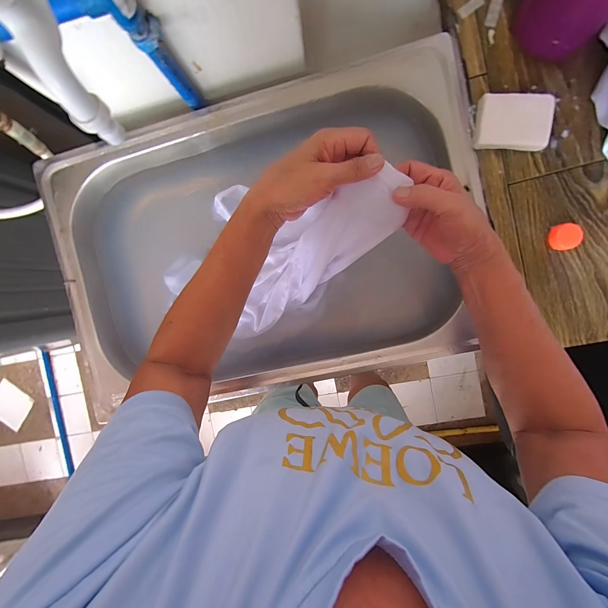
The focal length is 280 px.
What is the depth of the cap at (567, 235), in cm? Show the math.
Opposite edges: (546, 236), (584, 236)
Physical size ≈ 4.6 cm
Size in pixels = 584 - 546 = 38 px
Distance from the camera = focal length * physical size / size in pixels = 280 * 4.6 / 38 = 33.9 cm
